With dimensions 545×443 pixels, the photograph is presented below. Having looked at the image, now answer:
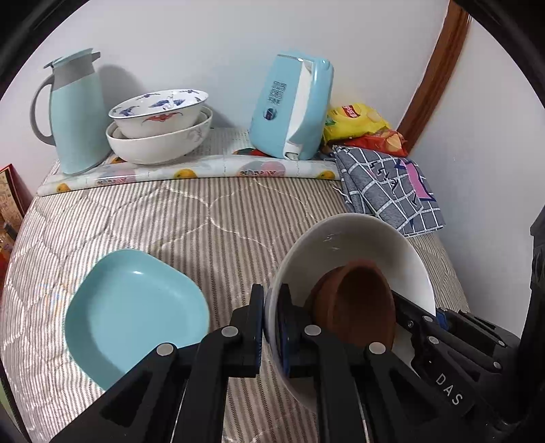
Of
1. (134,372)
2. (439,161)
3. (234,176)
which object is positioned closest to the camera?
(134,372)

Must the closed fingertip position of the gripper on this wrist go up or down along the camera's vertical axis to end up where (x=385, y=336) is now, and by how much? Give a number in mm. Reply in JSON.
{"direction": "down", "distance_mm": 30}

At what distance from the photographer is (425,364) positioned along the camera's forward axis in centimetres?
7.3

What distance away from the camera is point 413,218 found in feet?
1.19

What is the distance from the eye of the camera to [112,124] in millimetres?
255

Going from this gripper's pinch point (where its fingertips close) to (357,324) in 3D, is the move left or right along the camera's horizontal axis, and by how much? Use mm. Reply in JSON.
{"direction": "right", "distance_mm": 61}

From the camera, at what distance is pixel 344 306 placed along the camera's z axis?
13.1 centimetres

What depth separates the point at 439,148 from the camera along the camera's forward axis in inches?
16.71

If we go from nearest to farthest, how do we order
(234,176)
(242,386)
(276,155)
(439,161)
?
(242,386), (234,176), (276,155), (439,161)

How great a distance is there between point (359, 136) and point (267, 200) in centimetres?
28.3

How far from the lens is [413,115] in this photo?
0.45m

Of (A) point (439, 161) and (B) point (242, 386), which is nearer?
(B) point (242, 386)

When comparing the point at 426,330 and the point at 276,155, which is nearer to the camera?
the point at 426,330

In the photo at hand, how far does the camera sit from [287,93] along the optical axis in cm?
28.3

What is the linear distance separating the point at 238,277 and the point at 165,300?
0.286ft

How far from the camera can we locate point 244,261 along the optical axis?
0.25 m

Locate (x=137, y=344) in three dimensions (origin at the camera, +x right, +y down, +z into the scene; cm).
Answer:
(-13.0, 10.6, 15.7)

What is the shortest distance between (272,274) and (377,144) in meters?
0.37

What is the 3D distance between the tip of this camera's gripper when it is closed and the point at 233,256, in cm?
12.8

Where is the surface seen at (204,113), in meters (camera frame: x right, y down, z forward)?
(-0.120, -0.228, 0.326)

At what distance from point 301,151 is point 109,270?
13.81 inches

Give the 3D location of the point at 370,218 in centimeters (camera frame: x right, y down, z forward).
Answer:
(6.3, -1.2, 12.1)

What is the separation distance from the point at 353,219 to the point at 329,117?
1.272 ft

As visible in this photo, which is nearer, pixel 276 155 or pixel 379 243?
pixel 379 243

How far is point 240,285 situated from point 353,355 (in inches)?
6.93

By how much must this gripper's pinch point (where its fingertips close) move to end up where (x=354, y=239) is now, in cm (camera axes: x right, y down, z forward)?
(5.8, -3.3, 0.5)

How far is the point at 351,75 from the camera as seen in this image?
37.5cm
